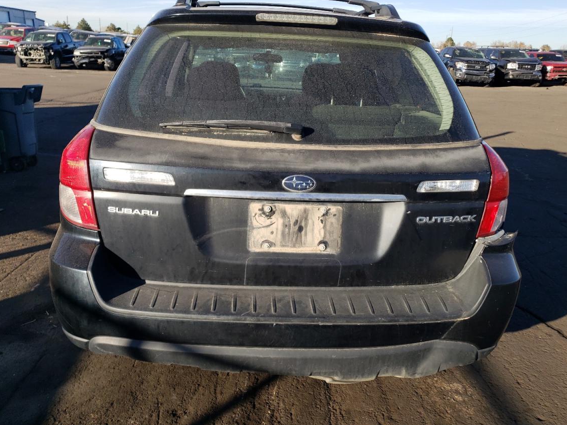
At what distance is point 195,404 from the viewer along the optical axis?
2714 mm

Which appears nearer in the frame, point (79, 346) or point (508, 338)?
point (79, 346)

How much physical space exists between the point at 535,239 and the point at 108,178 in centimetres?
457

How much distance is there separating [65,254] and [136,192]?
0.45 m

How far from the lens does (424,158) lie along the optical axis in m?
2.33

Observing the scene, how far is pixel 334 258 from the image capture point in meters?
2.32

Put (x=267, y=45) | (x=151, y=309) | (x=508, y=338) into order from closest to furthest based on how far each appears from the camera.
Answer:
(x=151, y=309) → (x=267, y=45) → (x=508, y=338)

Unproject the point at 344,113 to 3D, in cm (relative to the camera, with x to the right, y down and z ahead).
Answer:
(29, -47, 247)

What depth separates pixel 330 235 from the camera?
7.56ft

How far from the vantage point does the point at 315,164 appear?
224 cm

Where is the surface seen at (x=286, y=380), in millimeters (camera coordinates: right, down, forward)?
(18, 968, 2955)

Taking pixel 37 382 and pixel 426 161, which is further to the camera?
pixel 37 382

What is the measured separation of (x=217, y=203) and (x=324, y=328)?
71cm

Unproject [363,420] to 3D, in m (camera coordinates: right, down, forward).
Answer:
(0.41, 1.08, 2.64)

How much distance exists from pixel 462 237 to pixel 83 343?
181cm

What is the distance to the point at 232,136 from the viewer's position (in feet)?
7.65

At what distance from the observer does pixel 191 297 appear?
2.29 meters

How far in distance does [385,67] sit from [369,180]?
0.74 metres

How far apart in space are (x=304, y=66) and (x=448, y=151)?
897 millimetres

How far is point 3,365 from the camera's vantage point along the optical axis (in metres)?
2.99

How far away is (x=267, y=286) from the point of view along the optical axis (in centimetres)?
234

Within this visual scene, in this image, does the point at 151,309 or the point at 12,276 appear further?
the point at 12,276

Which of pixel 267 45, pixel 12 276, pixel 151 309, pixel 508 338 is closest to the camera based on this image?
pixel 151 309
